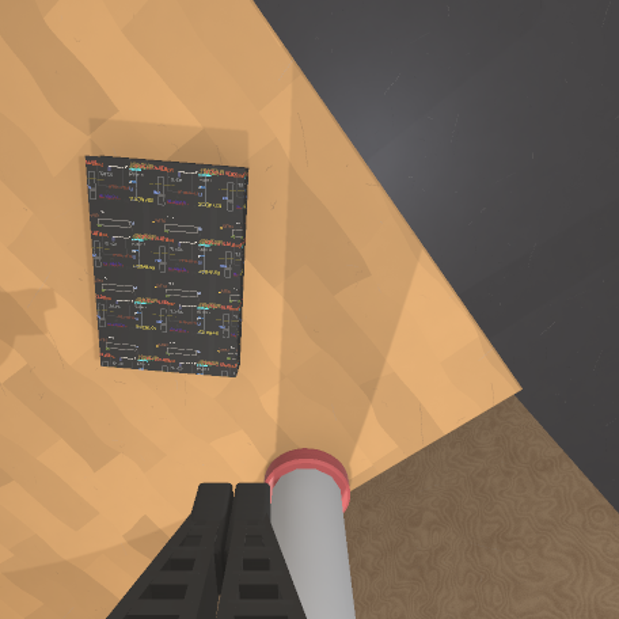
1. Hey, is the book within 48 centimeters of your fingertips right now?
yes
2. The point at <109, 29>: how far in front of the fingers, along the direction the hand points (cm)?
roughly 31.5 centimeters
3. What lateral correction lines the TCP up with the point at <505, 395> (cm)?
21.9 centimeters to the right
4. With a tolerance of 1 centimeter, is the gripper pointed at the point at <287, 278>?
no
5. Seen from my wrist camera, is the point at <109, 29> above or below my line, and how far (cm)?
16.2 centimeters up
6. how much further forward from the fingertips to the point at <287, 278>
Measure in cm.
roughly 31.1 centimeters
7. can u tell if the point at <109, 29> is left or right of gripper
left
